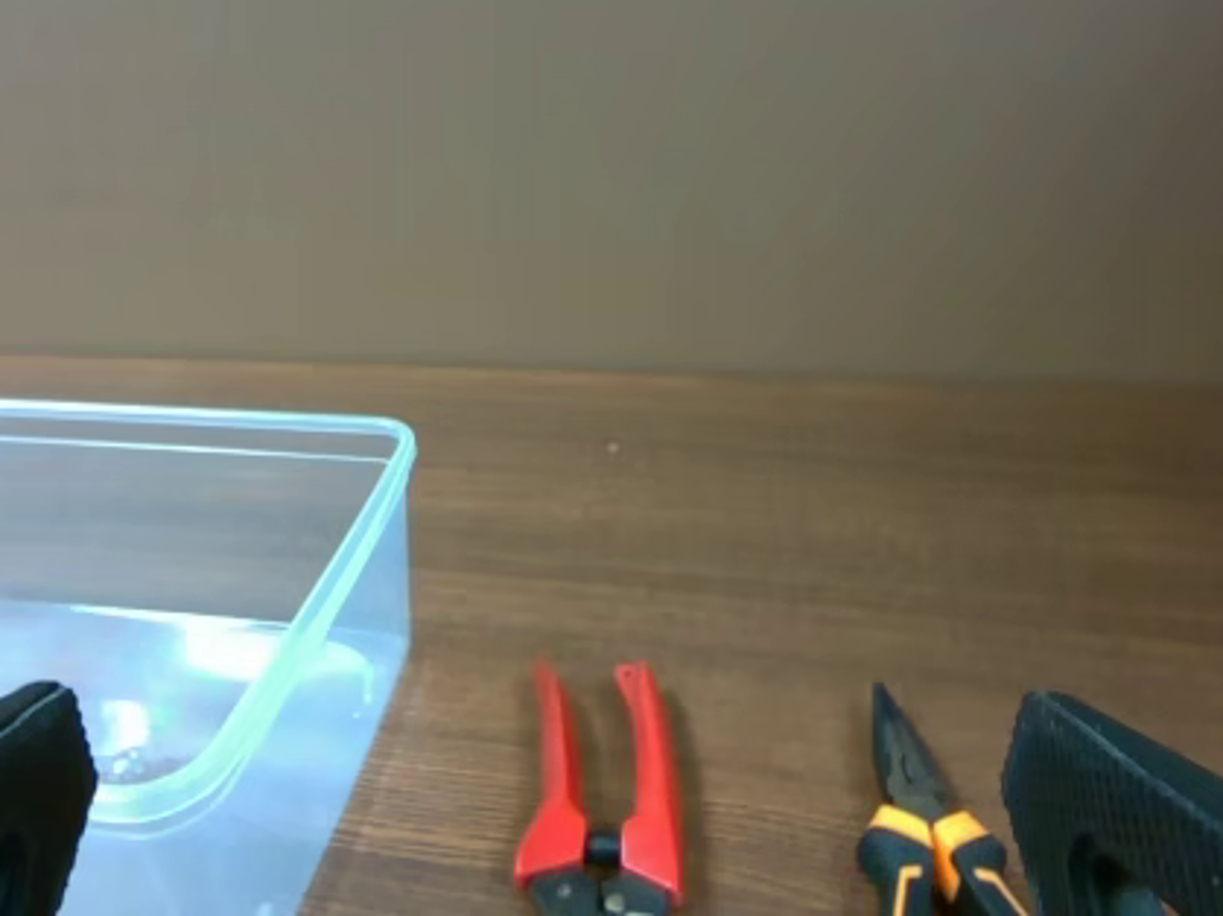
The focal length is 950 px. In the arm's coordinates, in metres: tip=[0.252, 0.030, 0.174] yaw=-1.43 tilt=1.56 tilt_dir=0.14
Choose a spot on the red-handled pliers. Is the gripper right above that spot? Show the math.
Red-handled pliers: pixel (564, 847)
Spot straight below the gripper: below the picture
Offset right in the picture ~ -0.003 m
Offset up in the picture ~ 0.129 m
Picture right, in the arm's axes = (cos(yaw), sin(yaw)) = (cos(-1.43), sin(-1.43)) = (0.140, -0.990)
Picture up, in the arm's axes = (-sin(yaw), cos(yaw)) = (0.990, 0.140)
Move = offset right * picture right + offset up * picture up = -0.003 * (0.140, -0.990) + 0.129 * (0.990, 0.140) = (0.127, 0.021) m
New position = tip + move = (0.252, 0.030) + (0.127, 0.021) = (0.379, 0.051) m
Length of the move = sqrt(0.127**2 + 0.021**2) = 0.129 m
Lined up (within 0.02 m)? 0.129 >= 0.02, so no
